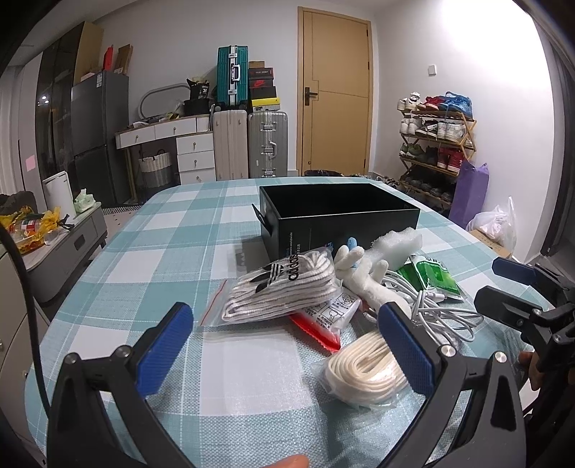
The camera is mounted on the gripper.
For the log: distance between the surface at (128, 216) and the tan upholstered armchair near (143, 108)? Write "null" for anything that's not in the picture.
null
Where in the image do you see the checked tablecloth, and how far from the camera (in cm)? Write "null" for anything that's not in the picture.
(150, 259), 26.0 cm
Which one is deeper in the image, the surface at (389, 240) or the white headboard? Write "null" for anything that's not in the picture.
null
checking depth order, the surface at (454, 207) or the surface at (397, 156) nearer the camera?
the surface at (454, 207)
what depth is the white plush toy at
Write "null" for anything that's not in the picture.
~17.5 cm
